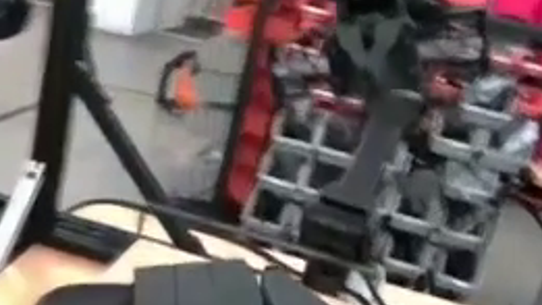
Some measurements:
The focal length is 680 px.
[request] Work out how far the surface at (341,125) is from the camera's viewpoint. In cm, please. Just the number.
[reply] 236.3
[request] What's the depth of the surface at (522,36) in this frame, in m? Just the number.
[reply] 2.233
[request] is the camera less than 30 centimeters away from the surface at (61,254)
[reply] no
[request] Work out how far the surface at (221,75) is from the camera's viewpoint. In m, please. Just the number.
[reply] 2.812
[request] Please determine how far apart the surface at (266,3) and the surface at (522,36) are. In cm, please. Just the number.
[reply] 88.9
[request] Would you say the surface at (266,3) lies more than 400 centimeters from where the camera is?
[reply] no
